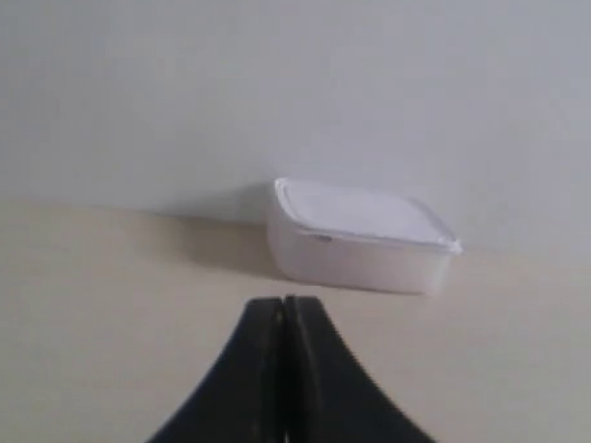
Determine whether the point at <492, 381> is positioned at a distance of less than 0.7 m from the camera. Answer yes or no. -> yes
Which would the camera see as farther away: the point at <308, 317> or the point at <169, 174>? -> point at <169, 174>
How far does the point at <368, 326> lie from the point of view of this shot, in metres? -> 0.584
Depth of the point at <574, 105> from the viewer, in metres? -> 0.733
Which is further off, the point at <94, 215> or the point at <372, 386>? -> point at <94, 215>
